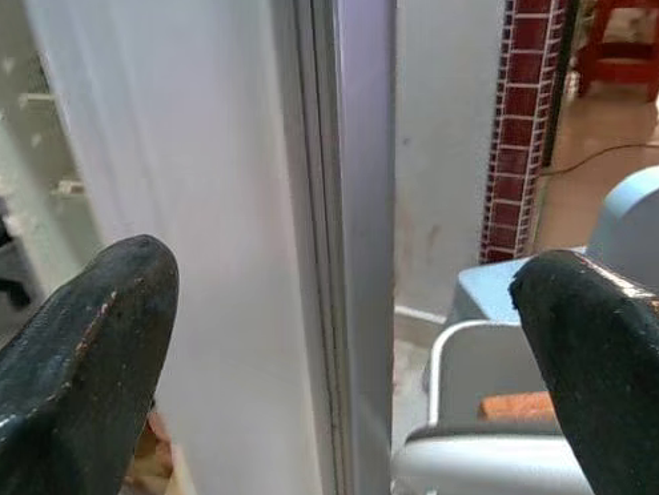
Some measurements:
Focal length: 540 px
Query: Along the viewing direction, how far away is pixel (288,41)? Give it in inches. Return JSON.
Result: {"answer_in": 7.2}
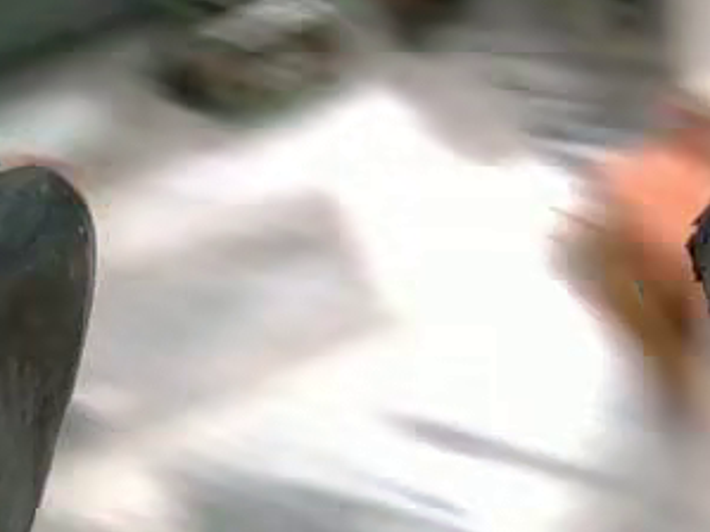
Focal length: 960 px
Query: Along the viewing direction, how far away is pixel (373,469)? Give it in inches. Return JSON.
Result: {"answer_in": 40.5}
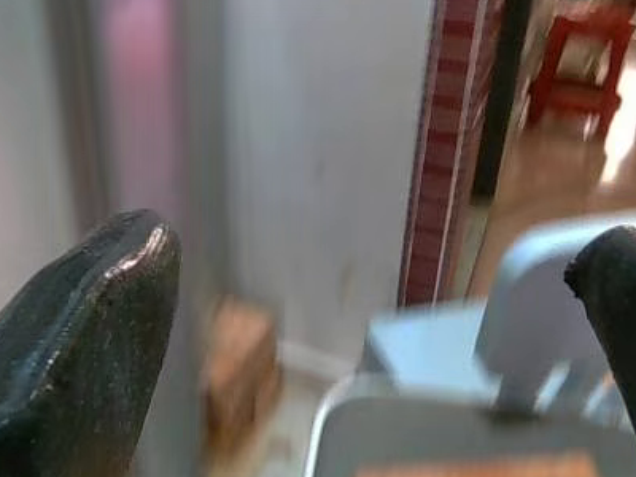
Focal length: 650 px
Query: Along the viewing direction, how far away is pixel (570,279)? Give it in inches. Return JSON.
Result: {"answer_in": 4.3}
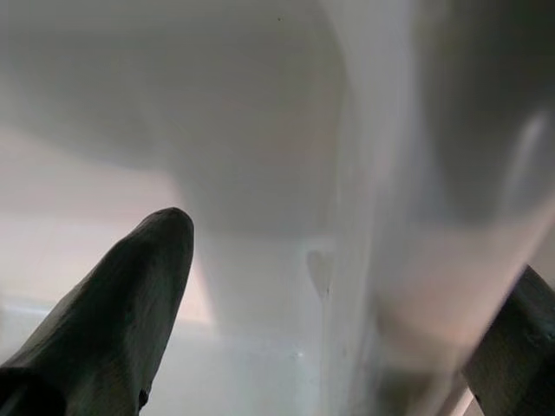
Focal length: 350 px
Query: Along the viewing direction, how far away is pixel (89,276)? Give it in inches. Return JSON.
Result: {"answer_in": 2.5}
